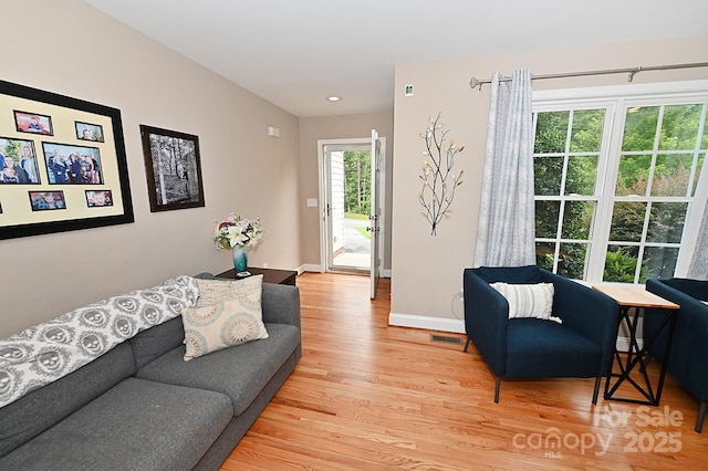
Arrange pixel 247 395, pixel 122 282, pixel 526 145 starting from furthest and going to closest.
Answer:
pixel 526 145, pixel 122 282, pixel 247 395

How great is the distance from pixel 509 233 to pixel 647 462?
5.29 ft

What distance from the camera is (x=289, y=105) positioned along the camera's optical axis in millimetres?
3893

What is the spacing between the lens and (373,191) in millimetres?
3596

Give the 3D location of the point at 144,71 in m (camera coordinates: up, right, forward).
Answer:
(1.19, -1.52, 2.05)

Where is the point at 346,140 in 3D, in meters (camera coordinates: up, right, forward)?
(1.50, -0.11, 4.48)

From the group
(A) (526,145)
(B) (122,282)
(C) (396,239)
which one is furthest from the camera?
(C) (396,239)

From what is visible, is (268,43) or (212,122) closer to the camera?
(268,43)

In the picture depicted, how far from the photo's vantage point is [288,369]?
219 centimetres

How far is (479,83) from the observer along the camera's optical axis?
8.14 feet

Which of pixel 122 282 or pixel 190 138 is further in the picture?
pixel 190 138

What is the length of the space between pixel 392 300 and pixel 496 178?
1.57 m

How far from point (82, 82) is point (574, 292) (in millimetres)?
3529

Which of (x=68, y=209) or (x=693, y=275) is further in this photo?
(x=693, y=275)

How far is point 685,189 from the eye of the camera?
2.33 m

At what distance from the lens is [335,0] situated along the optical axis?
1688 mm

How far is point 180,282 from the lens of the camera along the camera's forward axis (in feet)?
6.66

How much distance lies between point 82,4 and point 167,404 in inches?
90.6

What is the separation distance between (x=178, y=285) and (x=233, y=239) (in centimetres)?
62

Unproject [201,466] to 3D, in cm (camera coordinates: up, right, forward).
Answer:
(-111, -73, 136)

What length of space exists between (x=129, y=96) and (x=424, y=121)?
2.33 m

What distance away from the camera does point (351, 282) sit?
14.8 ft

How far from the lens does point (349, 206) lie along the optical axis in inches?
203
